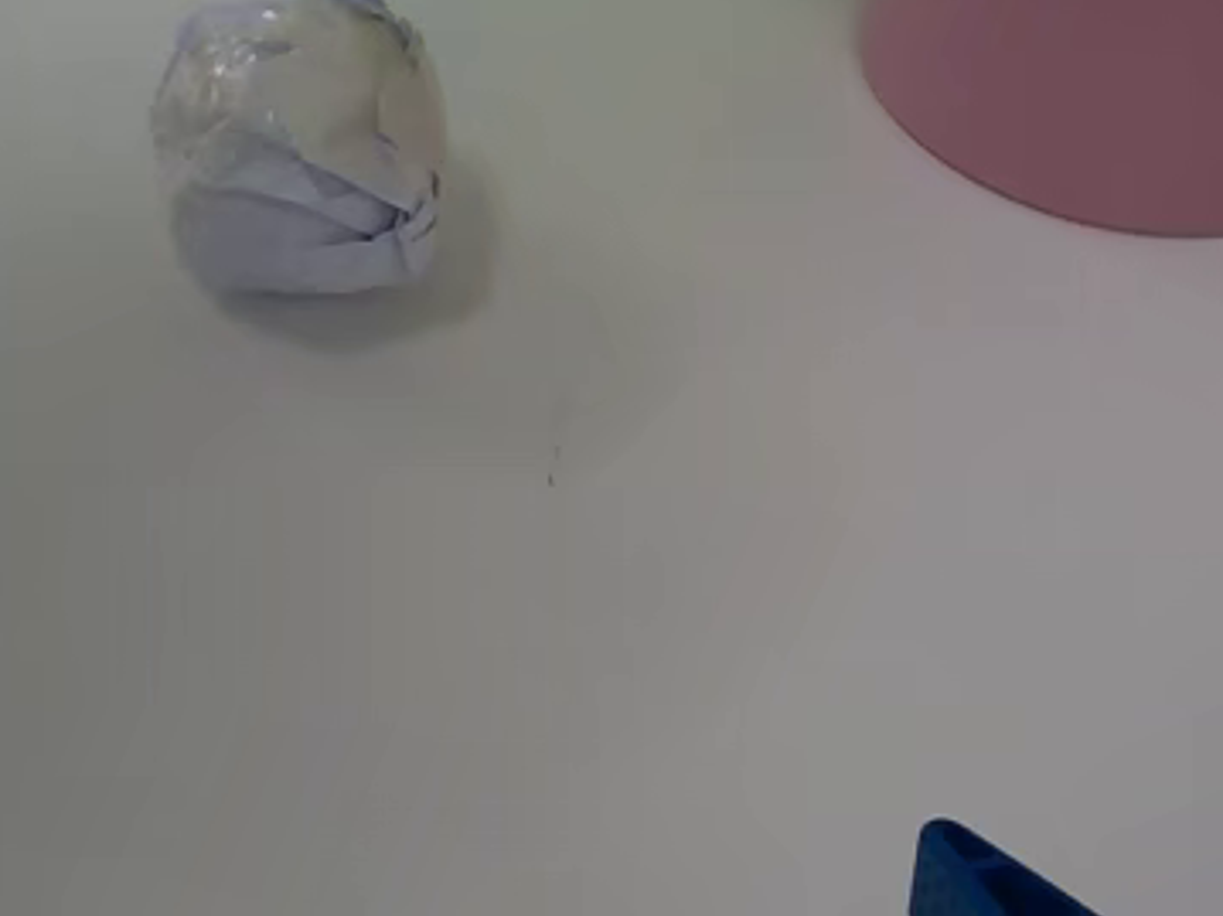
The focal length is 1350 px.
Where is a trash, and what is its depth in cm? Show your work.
Location: (315, 134)
Edge pixels: (155, 122), (444, 122)
Apparent span = 444 - 155 = 289 px
True span ≈ 7.0 cm
Distance from the camera = focal length × true span / apparent span = 1350 × 7.0 / 289 = 32.7 cm
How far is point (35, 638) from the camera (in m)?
0.29
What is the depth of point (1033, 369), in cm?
33.3
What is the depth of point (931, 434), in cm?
32.2
